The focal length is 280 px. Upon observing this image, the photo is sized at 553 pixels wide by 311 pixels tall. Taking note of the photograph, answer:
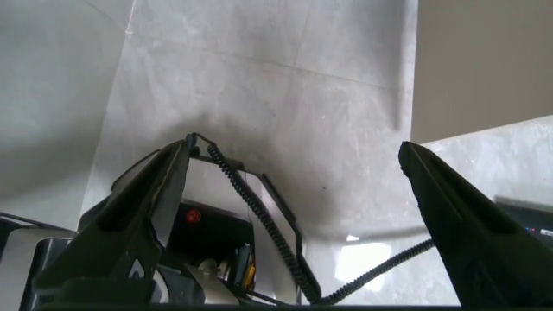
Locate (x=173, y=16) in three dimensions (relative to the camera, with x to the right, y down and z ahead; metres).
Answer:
(-0.306, -0.412, 0.851)

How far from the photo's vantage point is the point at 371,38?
2.403 ft

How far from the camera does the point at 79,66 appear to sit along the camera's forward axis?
2.508ft

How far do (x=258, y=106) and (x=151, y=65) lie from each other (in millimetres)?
365

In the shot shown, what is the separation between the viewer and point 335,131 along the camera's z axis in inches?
29.65

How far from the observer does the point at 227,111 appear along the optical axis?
31.99 inches

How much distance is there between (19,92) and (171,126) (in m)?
0.347

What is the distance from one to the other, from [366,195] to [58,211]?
2.907ft

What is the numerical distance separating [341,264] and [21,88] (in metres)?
0.887

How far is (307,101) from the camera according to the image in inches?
30.04

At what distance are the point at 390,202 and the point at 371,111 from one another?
237 millimetres

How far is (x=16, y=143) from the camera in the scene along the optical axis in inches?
26.47

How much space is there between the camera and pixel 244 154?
803 mm

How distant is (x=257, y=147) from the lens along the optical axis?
31.32 inches

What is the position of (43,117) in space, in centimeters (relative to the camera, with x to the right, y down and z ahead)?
(-58.6, -9.0, 71.5)

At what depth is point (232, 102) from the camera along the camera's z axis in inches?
31.87

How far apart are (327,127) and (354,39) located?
9.43 inches

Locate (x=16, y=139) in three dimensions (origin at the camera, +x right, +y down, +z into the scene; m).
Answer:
(-0.612, -0.033, 0.669)
